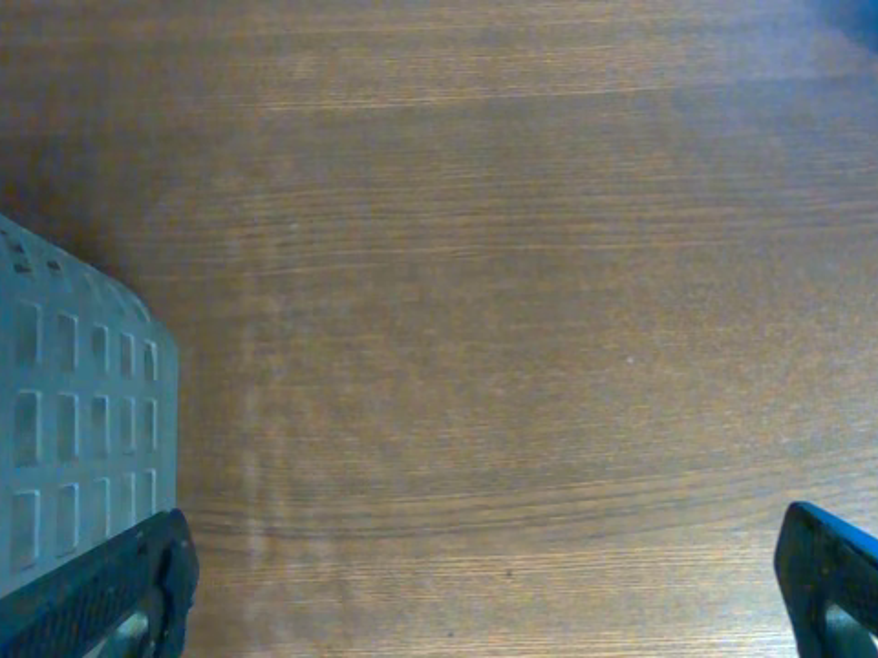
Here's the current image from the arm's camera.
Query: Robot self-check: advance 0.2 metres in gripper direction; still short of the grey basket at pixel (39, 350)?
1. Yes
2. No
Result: 2. No
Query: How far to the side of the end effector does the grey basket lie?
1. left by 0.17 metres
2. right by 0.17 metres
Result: 1. left by 0.17 metres
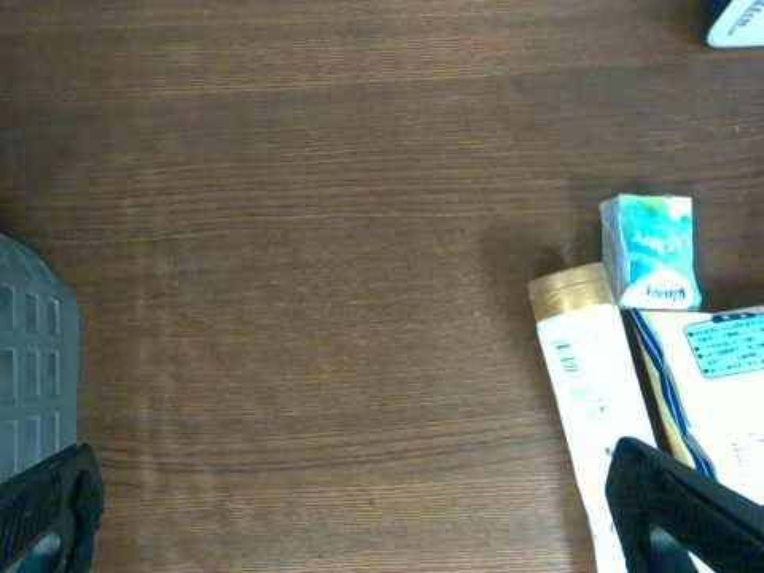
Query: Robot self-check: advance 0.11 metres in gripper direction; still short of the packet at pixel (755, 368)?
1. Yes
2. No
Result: 1. Yes
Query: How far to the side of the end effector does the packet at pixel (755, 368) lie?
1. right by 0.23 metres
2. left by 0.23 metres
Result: 1. right by 0.23 metres
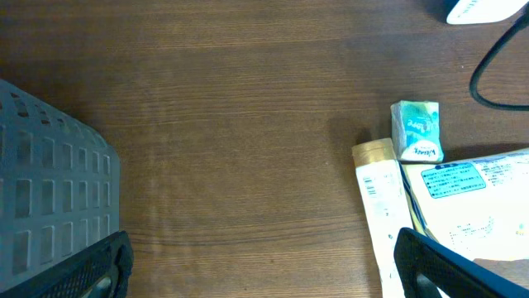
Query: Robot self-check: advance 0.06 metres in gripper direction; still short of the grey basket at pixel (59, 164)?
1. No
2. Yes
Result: 2. Yes
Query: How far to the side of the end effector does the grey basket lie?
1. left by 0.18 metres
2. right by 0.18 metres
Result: 1. left by 0.18 metres
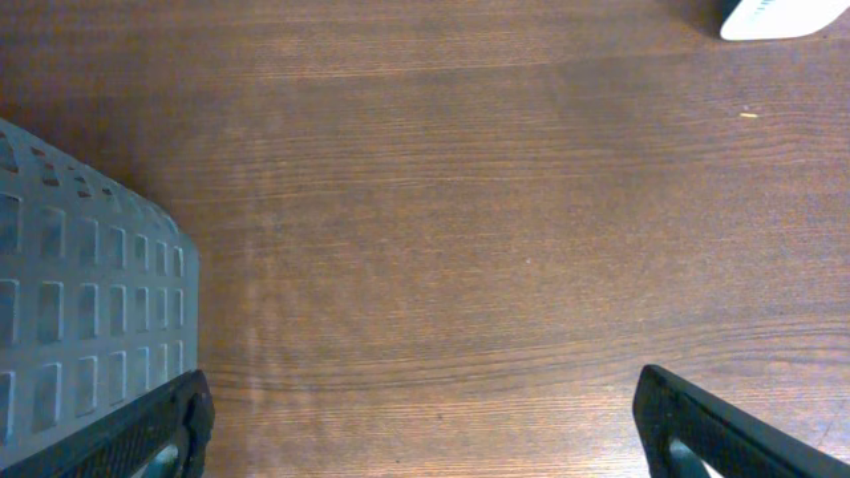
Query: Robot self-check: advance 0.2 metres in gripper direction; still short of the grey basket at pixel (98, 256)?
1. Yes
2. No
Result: 2. No
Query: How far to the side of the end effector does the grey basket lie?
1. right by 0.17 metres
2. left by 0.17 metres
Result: 2. left by 0.17 metres
